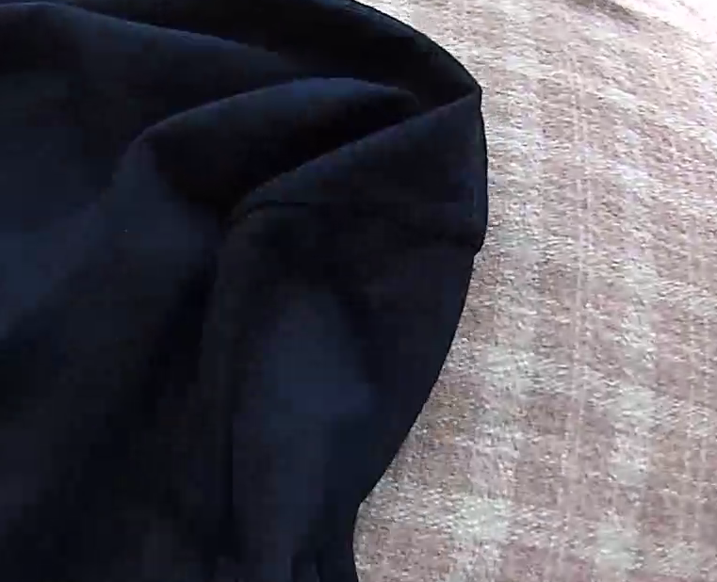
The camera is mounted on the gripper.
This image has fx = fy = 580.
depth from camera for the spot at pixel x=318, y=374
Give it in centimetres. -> Maybe 13 cm.
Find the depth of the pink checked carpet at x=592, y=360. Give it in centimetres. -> 16 cm.
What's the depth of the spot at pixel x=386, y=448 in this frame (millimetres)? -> Maybe 133 mm.
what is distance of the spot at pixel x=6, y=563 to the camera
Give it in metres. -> About 0.10 m.
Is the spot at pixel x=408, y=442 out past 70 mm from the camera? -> Yes
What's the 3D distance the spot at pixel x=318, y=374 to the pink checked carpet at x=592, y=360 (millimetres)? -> Straight line: 83 mm.
